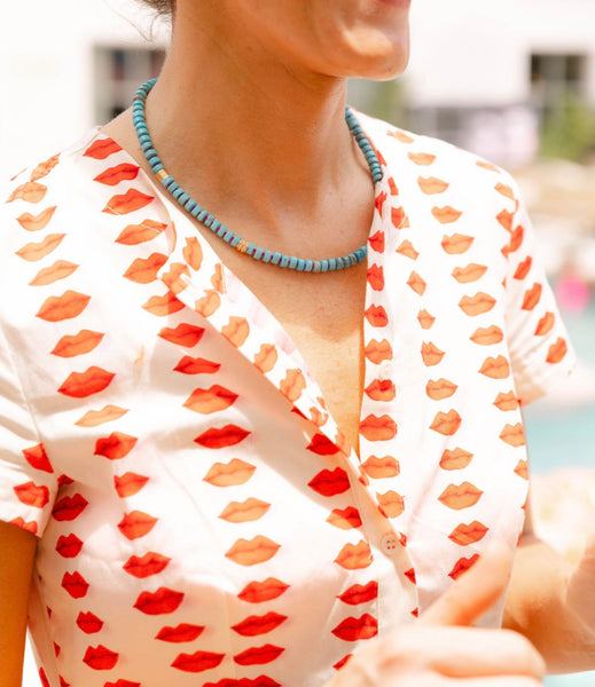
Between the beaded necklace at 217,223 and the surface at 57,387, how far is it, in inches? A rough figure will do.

6 in

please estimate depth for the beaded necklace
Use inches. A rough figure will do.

36 in

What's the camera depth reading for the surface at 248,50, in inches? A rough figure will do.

36 in

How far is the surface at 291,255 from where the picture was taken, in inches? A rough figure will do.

37 in

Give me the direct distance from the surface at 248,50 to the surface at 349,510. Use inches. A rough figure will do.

11 in

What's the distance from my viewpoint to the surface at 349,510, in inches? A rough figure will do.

35 in

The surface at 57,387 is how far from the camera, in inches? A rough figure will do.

33 in

